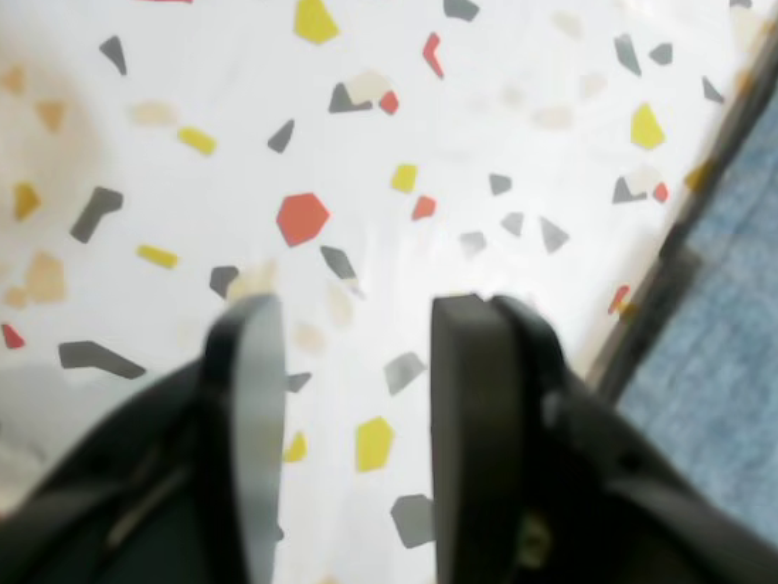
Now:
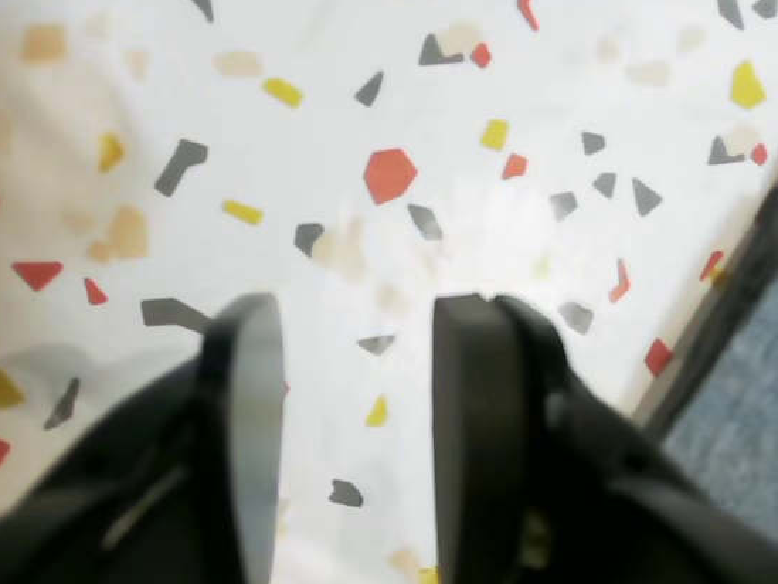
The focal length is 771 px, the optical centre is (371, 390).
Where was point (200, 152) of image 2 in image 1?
[115, 199]
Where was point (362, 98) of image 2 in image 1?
[274, 145]
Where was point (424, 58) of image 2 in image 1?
[334, 106]
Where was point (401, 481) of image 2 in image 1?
[323, 513]
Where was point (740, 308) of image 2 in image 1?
[644, 340]
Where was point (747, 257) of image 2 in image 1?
[651, 290]
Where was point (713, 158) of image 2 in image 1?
[617, 196]
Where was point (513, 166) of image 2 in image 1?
[423, 207]
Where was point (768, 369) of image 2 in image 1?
[673, 398]
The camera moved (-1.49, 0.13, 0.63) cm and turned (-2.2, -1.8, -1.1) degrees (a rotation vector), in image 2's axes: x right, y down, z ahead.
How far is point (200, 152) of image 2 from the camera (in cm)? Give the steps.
Match in image 1: (115, 199)
Lens distortion: small
Corrected for the turn = (115, 199) rotated by (2.2, 1.8, 1.1) degrees = (143, 165)
Shift in x = 143 - 200 = -57 px
Pixels from centre = 143 - 371 = -228 px
Depth = (focal length * move right - pixels from centre * move ahead) / shift = (771 * (-1.49) - (-228) * 0.63) / (-57) = (-1148.79 - (-143.64)) / (-57) = -1005.15 / (-57) = 17.6 cm
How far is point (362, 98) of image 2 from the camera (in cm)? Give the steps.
Match in image 1: (274, 145)
Lens distortion: small
Corrected for the turn = (274, 145) rotated by (2.2, 1.8, 1.1) degrees = (302, 111)
Shift in x = 302 - 362 = -60 px
Pixels from centre = 302 - 371 = -69 px
Depth = (focal length * move right - pixels from centre * move ahead) / shift = (771 * (-1.49) - (-69) * 0.63) / (-60) = (-1148.79 - (-43.47)) / (-60) = -1105.32 / (-60) = 18.4 cm
